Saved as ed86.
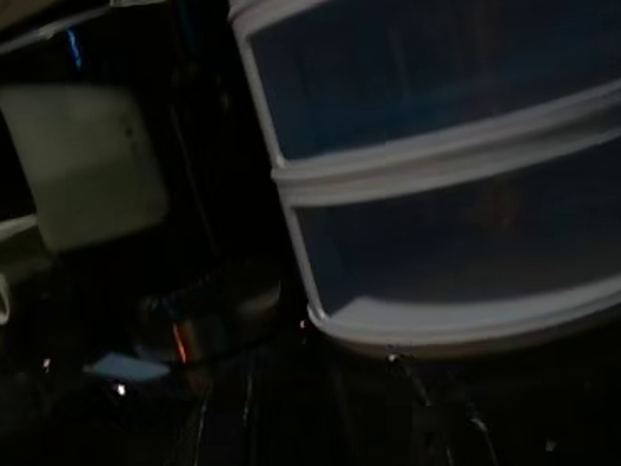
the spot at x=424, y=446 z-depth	9 cm.
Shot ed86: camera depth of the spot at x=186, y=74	53 cm.
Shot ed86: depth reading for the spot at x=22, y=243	65 cm.
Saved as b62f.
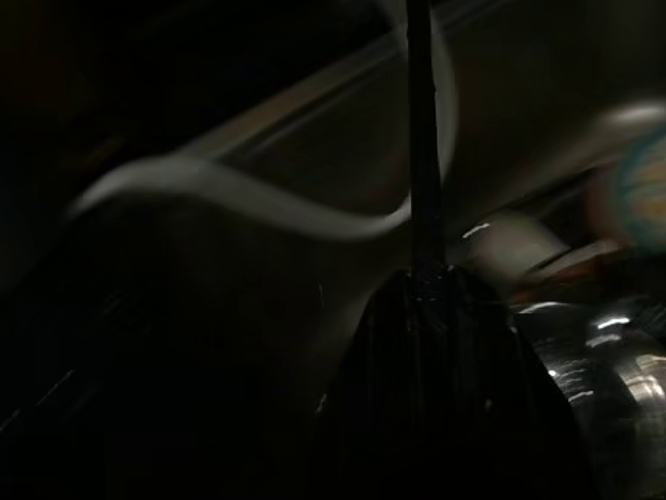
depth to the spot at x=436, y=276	10 cm.
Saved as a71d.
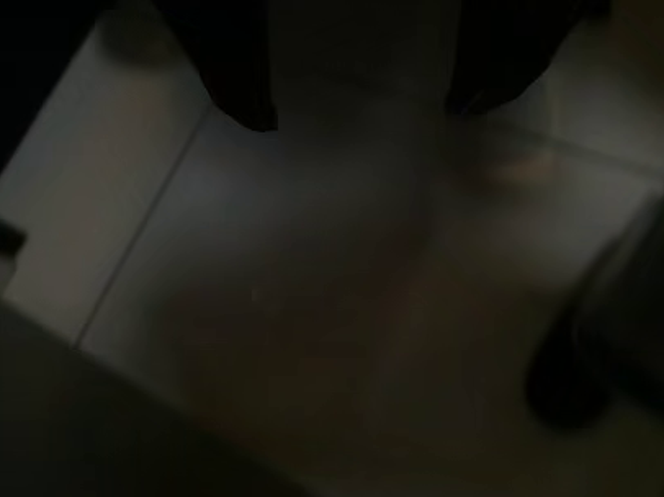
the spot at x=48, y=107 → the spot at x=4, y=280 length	22 cm.
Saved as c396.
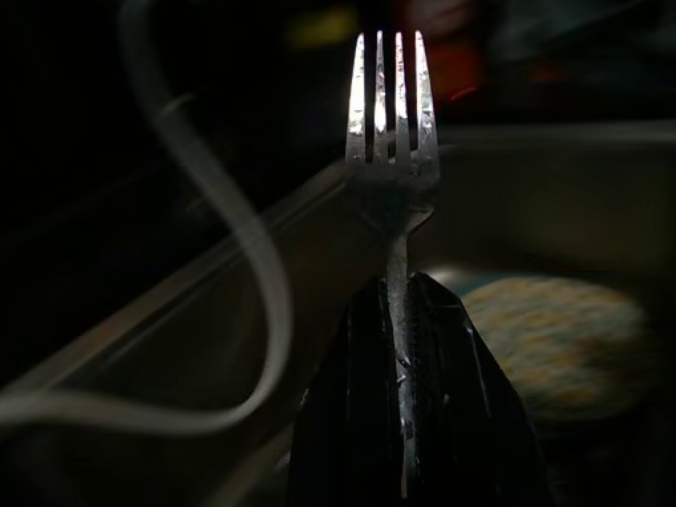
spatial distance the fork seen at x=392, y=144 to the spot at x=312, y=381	6 cm.
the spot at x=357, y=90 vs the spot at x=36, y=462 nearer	The spot at x=357, y=90.
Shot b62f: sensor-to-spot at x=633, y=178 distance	46 cm.
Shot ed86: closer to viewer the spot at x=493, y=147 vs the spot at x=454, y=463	The spot at x=454, y=463.
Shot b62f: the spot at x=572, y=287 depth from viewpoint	42 cm.
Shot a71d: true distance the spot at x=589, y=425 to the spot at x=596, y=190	19 cm.
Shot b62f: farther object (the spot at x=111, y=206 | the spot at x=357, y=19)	The spot at x=357, y=19.
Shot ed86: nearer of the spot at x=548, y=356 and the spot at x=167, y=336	The spot at x=548, y=356.
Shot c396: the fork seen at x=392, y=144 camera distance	12 cm.
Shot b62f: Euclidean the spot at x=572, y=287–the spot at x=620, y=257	5 cm.
